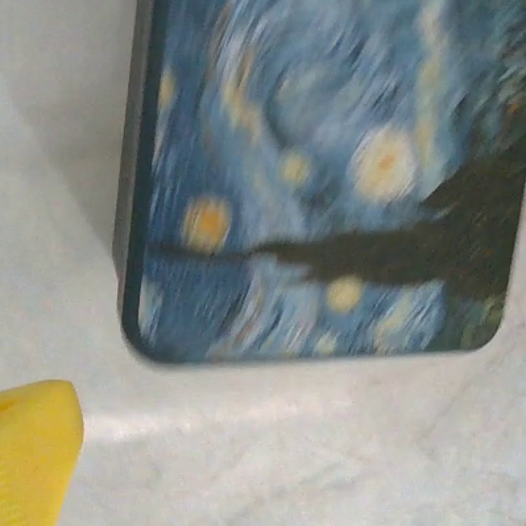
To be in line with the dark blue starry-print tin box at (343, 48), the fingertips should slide 0.9 centimeters to the right.
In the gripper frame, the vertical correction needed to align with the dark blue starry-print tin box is 5.0 centimeters up.
